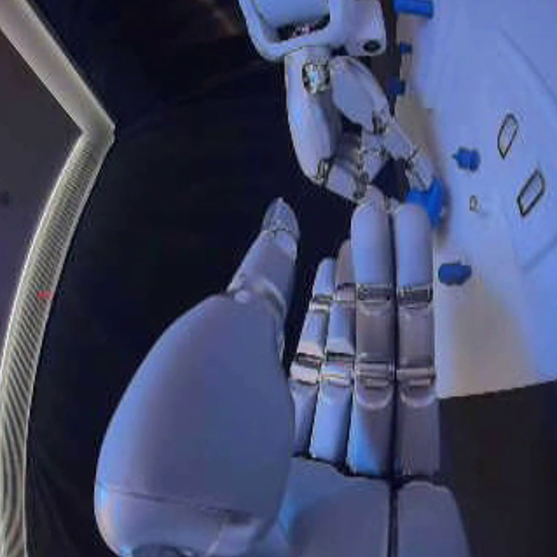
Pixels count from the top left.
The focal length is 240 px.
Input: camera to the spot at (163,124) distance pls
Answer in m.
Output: around 1.048 m
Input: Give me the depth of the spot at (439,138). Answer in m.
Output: around 0.199 m
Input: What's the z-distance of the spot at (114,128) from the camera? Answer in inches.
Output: around 47.7 in
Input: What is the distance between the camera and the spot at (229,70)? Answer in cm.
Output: around 99.5 cm
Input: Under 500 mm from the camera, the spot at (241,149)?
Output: no
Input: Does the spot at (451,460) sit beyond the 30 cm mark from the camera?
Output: no
